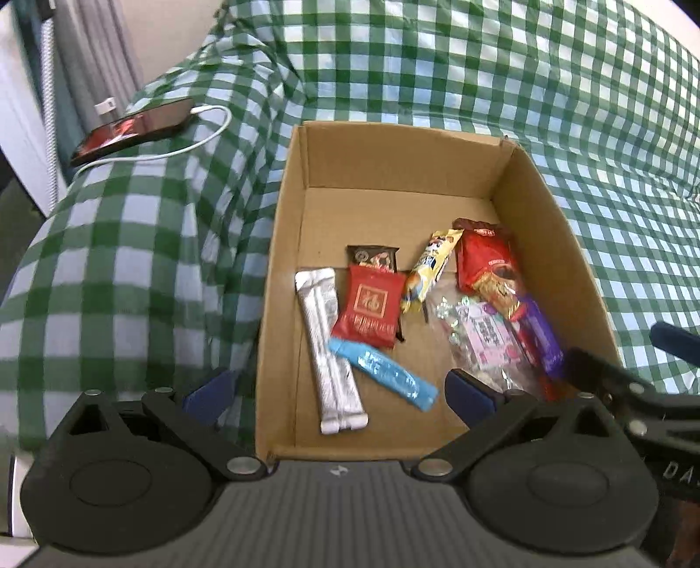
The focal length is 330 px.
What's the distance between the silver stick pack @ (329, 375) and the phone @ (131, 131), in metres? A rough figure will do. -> 0.34 metres.
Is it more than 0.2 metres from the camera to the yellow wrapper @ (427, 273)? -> Yes.
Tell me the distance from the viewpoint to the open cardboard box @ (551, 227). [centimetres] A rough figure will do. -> 29 centimetres.
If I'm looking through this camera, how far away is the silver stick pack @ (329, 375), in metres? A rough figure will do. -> 0.28 metres.
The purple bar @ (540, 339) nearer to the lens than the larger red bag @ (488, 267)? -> Yes.
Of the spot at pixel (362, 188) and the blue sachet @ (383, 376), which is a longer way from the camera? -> The spot at pixel (362, 188).
